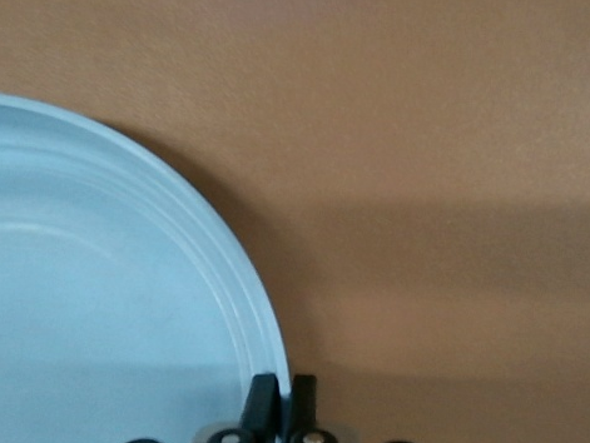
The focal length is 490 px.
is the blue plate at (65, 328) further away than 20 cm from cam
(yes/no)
no
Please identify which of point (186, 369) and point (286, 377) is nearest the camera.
point (286, 377)
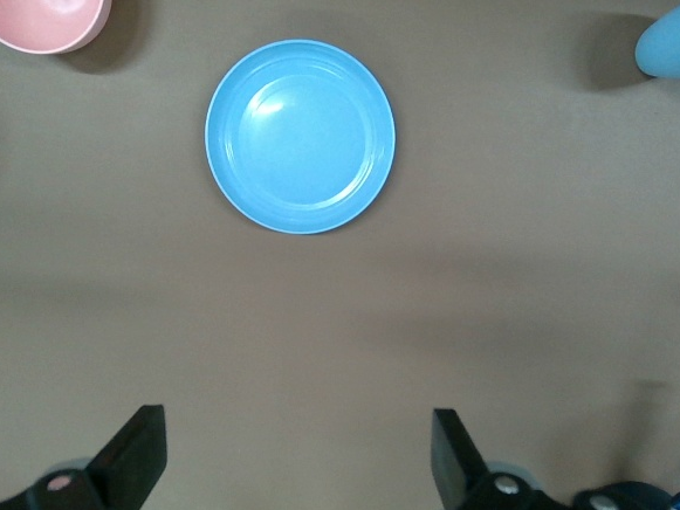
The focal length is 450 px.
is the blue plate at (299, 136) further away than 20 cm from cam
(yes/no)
yes
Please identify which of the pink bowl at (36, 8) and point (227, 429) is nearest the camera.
pink bowl at (36, 8)
